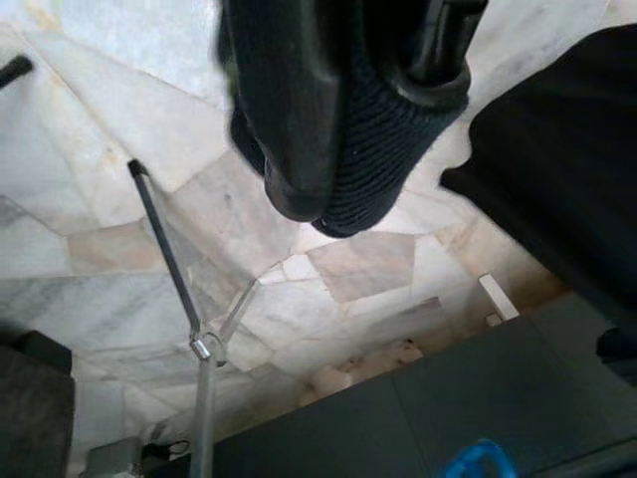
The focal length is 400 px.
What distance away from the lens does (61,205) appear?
795 millimetres

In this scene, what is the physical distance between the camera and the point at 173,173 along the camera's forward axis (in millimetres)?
798

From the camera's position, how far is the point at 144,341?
1.103m

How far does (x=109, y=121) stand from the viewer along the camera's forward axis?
27.86 inches

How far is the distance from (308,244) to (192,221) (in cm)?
28.2

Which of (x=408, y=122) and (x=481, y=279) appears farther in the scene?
(x=481, y=279)

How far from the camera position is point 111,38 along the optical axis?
24.76 inches

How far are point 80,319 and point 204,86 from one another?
2.214ft

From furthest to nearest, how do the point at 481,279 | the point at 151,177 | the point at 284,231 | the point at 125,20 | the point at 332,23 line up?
the point at 481,279 > the point at 284,231 > the point at 151,177 > the point at 125,20 > the point at 332,23

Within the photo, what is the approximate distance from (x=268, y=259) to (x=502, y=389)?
0.629 metres

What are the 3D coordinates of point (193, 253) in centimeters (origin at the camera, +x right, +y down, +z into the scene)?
(-29.6, 1.5, 94.0)

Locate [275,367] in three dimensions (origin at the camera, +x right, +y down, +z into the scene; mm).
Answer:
(-149, 403, 1337)

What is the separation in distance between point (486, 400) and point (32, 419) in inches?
39.43

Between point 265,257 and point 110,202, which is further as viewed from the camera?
point 265,257

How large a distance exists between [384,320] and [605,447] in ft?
2.082

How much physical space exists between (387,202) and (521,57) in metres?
0.894

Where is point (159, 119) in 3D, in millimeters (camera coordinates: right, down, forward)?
(-291, -231, 724)

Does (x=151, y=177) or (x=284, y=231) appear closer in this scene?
(x=151, y=177)

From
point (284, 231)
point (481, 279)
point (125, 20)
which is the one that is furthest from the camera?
point (481, 279)

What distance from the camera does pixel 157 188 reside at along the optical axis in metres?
0.813

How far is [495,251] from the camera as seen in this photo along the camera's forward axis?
118.1 centimetres

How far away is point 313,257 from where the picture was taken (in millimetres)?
1035

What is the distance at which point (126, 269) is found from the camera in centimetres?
92.7
